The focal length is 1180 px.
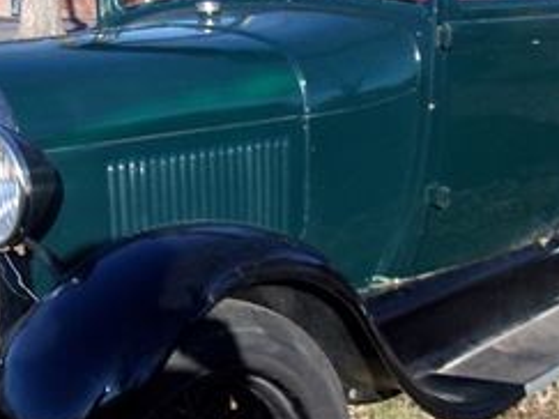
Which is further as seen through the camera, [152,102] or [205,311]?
[152,102]

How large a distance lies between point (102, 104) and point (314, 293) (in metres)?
0.71

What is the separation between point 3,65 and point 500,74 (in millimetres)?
1663

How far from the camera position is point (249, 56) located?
10.8 feet

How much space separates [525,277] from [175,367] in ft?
6.22

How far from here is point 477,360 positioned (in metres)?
3.68

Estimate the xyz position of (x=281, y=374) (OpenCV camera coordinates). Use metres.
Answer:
(0.00, 0.38, 2.72)

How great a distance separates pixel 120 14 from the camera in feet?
13.7

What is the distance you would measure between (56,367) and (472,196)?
6.19ft

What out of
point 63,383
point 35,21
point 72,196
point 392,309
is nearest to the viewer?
point 63,383

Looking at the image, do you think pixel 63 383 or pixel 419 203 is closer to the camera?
pixel 63 383

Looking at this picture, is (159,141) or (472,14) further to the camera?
(472,14)

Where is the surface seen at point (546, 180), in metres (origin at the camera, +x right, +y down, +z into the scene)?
(0.93, -0.10, 4.20)

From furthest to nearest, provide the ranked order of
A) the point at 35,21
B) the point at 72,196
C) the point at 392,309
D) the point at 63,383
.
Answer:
the point at 35,21 → the point at 392,309 → the point at 72,196 → the point at 63,383

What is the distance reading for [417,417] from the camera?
424 centimetres

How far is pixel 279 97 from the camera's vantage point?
3256 millimetres

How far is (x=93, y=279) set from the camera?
256 centimetres

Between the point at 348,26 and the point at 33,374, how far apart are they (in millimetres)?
1626

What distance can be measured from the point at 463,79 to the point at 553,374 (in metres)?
0.94

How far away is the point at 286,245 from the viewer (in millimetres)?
2839

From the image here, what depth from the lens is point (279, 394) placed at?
9.04 feet

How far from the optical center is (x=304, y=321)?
298 centimetres

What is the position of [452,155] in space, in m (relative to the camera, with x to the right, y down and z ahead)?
(0.54, -0.17, 3.75)
